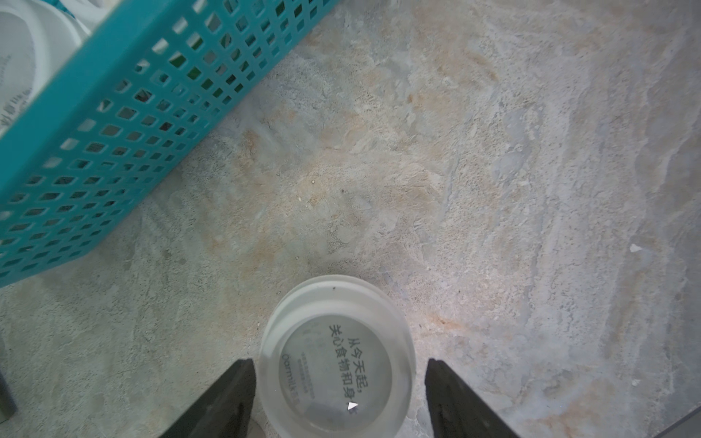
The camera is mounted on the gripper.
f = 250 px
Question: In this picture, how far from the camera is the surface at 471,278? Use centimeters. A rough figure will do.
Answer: 16 centimeters

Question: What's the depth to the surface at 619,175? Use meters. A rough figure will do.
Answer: 0.15 meters

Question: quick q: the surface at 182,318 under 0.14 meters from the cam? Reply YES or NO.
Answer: NO

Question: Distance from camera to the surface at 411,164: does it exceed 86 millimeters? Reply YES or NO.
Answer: YES

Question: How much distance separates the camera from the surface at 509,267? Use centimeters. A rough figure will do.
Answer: 16 centimeters

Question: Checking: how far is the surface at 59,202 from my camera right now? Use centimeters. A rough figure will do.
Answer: 12 centimeters

